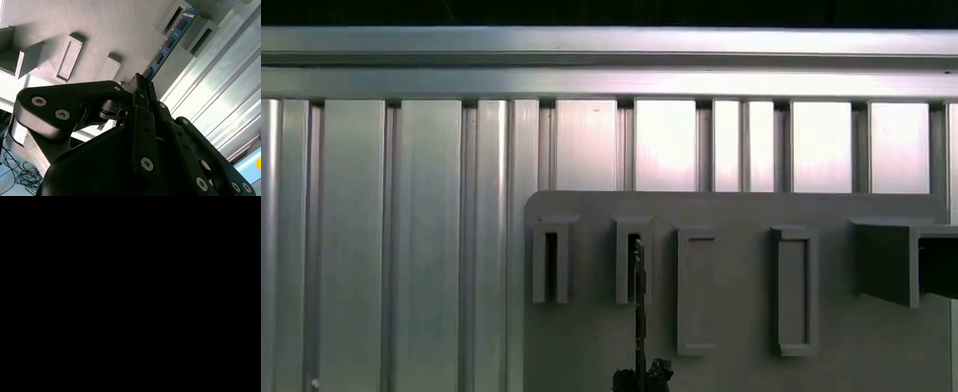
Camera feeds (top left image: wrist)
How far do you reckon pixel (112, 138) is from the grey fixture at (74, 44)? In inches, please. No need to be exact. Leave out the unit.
5
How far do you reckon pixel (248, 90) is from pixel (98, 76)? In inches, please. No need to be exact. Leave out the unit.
8
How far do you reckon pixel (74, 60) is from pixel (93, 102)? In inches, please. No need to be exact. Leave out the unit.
4
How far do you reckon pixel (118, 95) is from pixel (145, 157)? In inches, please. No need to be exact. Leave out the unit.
2
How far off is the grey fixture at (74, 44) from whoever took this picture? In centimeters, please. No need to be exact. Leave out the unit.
18
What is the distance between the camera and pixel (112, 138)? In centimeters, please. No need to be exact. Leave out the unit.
8
